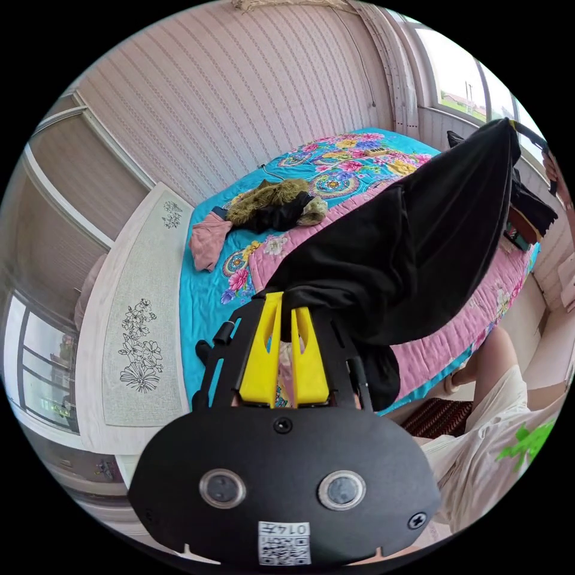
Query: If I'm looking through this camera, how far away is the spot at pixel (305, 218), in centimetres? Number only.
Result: 82.5
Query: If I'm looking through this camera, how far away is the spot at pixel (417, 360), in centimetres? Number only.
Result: 43.0
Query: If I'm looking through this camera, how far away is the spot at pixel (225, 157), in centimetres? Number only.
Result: 128.8
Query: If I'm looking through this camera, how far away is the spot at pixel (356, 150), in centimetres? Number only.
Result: 105.5
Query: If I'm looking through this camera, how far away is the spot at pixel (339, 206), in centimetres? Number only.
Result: 83.2
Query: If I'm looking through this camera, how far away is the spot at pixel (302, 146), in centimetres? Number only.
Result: 140.2
